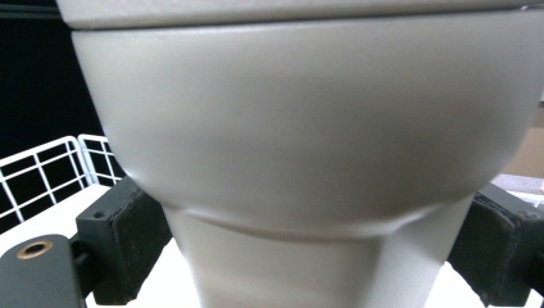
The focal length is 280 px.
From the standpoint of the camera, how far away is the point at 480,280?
0.237 ft

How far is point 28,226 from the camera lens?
21.9 cm

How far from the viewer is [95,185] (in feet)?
0.899

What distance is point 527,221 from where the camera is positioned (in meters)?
0.063

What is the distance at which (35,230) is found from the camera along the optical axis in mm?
214

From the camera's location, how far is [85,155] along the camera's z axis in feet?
0.875
